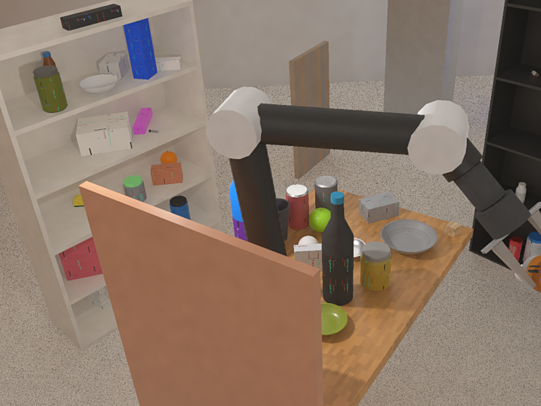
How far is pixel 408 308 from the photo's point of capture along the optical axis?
4.814ft

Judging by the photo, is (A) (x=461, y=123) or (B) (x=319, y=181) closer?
(A) (x=461, y=123)

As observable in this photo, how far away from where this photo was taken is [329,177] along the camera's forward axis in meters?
1.773

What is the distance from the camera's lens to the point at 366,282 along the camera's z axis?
4.983 ft

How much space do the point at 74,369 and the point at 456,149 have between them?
2050 mm

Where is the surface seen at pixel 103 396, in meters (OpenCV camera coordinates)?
(-0.658, 0.759, 2.374)

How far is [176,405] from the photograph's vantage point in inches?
54.67

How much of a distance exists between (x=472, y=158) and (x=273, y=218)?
1.179 feet

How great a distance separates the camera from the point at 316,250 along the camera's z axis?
5.156 feet

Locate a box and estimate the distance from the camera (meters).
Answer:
(309, 254), 1.579 meters

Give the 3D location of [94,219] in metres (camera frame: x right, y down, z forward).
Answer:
(-0.348, 0.033, 1.191)

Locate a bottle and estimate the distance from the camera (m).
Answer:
[337, 255], 1.405 m

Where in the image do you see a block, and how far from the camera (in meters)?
[453, 229], 1.682 meters

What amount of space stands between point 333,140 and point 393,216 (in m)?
0.850

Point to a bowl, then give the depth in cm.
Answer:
(408,236), 170.4 cm

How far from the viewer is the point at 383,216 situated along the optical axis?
178.0 cm

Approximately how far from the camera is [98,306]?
9.140 feet

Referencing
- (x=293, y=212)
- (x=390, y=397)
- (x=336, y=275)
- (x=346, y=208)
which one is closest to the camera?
(x=336, y=275)

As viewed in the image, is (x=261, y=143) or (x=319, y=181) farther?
(x=319, y=181)

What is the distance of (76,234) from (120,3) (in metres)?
0.925

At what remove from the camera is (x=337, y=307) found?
1458 millimetres
